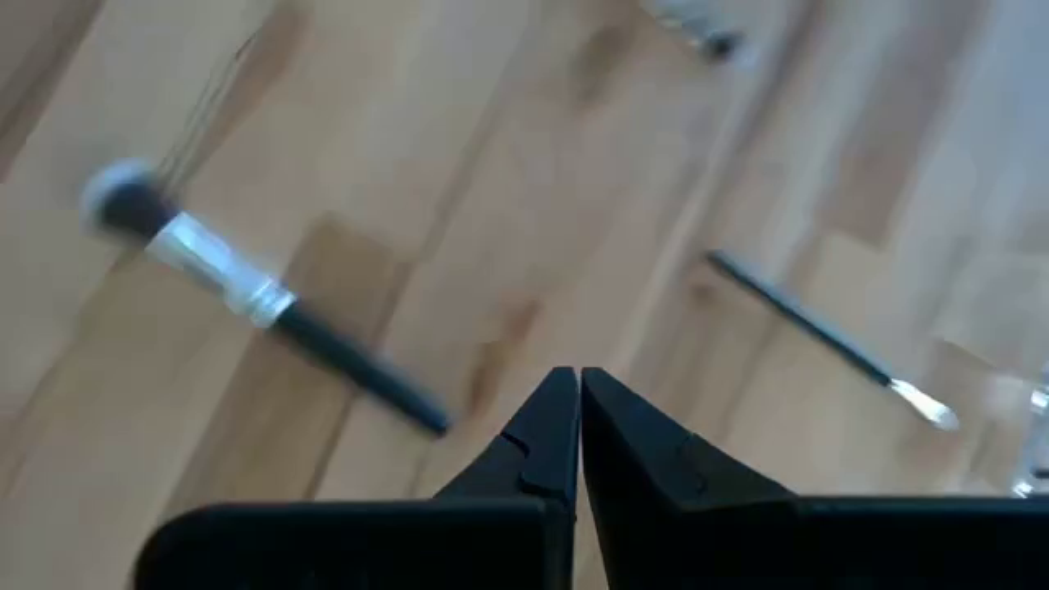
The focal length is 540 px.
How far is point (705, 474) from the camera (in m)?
0.064
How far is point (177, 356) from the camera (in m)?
0.180
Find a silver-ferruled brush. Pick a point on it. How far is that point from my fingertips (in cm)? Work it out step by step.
Where the fingertips would meet: at (586, 388), depth ≈ 10.9 cm
Silver-ferruled brush: at (263, 304), depth ≈ 17.9 cm
Forward = object depth − fingertip depth = 17.9 − 10.9 = 7.0 cm
Right of the fingertips ≈ -10.2 cm
Down from the fingertips ≈ -1.6 cm
Distance = √(forward² + right² + down²) = √(7.0² + (-10.2)² + (-1.6)²) = 12.5 cm
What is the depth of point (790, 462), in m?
0.229
